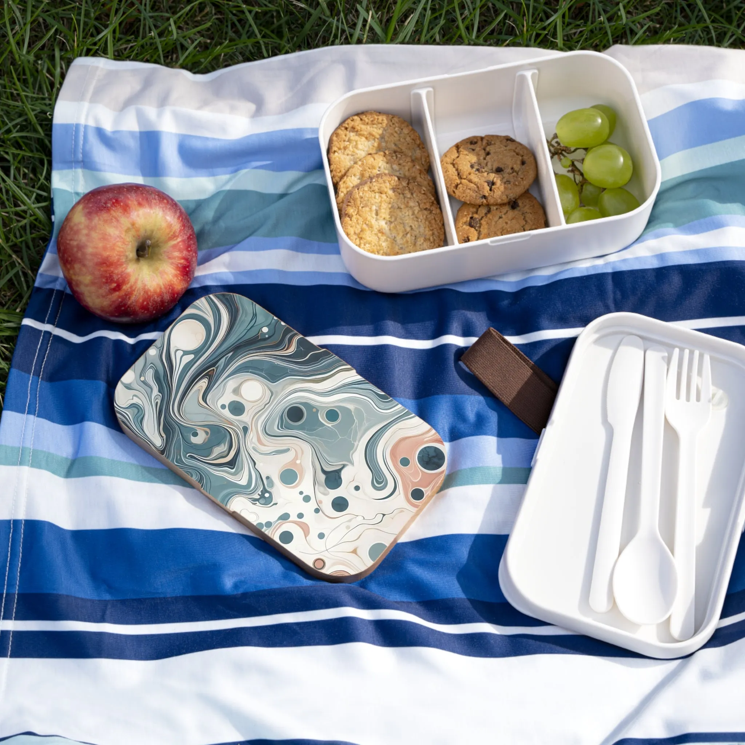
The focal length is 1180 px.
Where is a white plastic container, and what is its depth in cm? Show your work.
Location: (526, 123)
Edges: (336, 218), (643, 117)
Span in pixels = sqrt((643 - 336)^2 + (218 - 117)^2) = 323 px
Actual span: about 18.4 cm
Depth = focal length * actual span / span in pixels = 1180 * 18.4 / 323 = 67.2 cm
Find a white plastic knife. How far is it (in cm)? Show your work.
Location: (617, 463)
Edges: (599, 611), (632, 336)
Span in pixels = sqrt((632 - 599)^2 + (611 - 336)^2) = 277 px
Actual span: about 14.9 cm
Depth = focal length * actual span / span in pixels = 1180 * 14.9 / 277 = 63.5 cm
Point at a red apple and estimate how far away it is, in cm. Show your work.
Location: (127, 253)
Edges: (88, 193), (167, 309)
Span in pixels = sqrt((167 - 88)^2 + (309 - 193)^2) = 140 px
Actual span: about 7.8 cm
Depth = focal length * actual span / span in pixels = 1180 * 7.8 / 140 = 65.7 cm
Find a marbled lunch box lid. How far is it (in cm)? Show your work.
Location: (282, 436)
Edges: (150, 349), (411, 521)
Span in pixels = sqrt((411 - 150)^2 + (521 - 349)^2) = 313 px
Actual span: about 17.5 cm
Depth = focal length * actual span / span in pixels = 1180 * 17.5 / 313 = 66.0 cm
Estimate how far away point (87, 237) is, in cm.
64.8
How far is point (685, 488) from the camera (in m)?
0.62
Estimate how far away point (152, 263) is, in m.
0.66
